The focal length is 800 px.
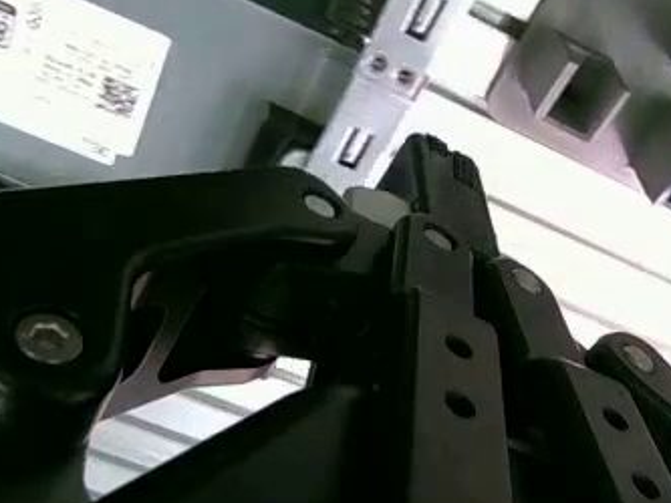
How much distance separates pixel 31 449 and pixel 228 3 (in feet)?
0.477

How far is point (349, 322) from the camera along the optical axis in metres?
0.112

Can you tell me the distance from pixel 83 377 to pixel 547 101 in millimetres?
280

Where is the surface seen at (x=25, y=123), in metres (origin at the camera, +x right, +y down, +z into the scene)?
(-0.084, -0.035, 0.219)

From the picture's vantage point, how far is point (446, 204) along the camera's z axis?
13.8cm

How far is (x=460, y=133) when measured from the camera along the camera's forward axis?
1.247 ft

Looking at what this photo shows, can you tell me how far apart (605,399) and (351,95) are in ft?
0.371

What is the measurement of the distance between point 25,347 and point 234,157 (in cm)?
15.0

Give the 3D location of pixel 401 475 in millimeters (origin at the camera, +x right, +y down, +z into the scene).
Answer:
(6, 20, 72)

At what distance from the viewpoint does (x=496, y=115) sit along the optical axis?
14.51 inches

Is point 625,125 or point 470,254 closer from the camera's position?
point 470,254

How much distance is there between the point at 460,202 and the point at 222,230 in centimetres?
5.4

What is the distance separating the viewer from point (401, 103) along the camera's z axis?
0.191 metres

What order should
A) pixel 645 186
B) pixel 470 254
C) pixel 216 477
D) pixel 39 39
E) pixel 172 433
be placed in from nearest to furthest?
pixel 216 477, pixel 470 254, pixel 39 39, pixel 645 186, pixel 172 433

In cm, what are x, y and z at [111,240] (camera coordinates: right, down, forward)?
(-2.5, -0.1, 9.2)

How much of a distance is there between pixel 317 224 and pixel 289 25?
0.336 ft

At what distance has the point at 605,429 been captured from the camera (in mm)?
91

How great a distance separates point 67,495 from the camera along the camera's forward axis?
3.03 inches

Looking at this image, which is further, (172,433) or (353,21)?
(172,433)

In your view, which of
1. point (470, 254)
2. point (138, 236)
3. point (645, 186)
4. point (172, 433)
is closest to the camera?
point (138, 236)

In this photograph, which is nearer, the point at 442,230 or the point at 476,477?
the point at 476,477

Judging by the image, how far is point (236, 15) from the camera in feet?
0.650

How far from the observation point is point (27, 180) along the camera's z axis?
229 millimetres
